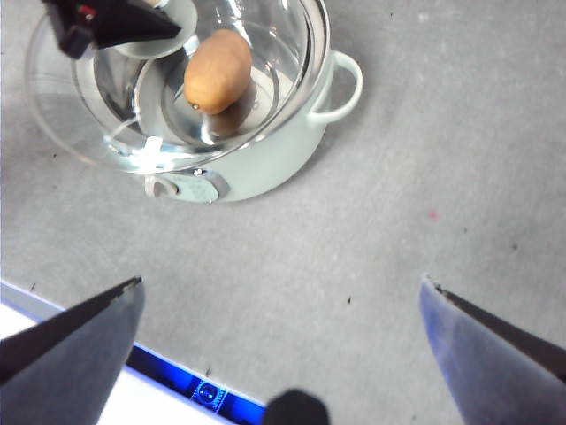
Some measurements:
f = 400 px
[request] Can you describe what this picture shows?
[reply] A pale electric-style pot with a clear lid and a brown, potato-like item sits on a speckled grey surface, with dark gripper fingers at the lower edges and a dark gripper-like object at the top left.
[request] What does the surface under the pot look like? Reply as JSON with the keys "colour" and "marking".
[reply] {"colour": "grey", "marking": "small scattered specks"}
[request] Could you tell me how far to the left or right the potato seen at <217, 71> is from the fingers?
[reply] Just about 7.0 centimeters to the left.
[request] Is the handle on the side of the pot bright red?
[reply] No, the handle on the side of the pot is a pale whitish colour.
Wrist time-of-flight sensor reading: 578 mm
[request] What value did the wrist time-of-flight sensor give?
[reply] 578 mm
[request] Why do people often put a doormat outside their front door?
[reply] It lets people wipe dirt and water off their shoes before they come inside.
